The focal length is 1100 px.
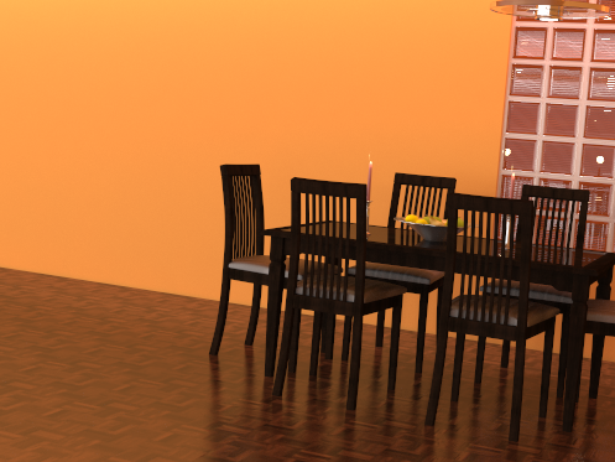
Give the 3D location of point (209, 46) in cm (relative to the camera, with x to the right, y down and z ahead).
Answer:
(-53, -99, 587)

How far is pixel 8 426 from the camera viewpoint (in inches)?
132

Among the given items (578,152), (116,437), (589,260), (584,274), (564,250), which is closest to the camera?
(116,437)

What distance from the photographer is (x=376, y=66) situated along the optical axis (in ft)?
18.1

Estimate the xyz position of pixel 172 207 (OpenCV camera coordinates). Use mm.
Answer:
(-744, -130, 6019)

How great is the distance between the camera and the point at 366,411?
3.90 meters

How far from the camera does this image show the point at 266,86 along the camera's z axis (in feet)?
18.9

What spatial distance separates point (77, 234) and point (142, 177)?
0.55m

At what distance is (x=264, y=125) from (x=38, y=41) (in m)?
1.53

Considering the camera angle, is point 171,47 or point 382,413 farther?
point 171,47

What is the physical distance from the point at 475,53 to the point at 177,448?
9.17ft

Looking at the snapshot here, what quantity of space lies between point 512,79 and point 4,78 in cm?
300

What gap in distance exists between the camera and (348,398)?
12.8ft

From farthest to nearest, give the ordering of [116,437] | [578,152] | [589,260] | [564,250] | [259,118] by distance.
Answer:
[259,118] > [578,152] > [564,250] > [589,260] > [116,437]

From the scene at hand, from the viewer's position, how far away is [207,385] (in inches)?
160

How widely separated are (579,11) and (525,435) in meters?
1.53

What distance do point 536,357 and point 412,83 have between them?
1450 mm

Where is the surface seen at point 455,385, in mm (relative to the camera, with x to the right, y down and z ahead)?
(553, 578, 4151)

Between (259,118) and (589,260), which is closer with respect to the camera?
(589,260)

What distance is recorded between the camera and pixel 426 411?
3.97m

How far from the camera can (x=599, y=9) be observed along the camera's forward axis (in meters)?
3.93

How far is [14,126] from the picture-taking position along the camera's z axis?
6.40 meters
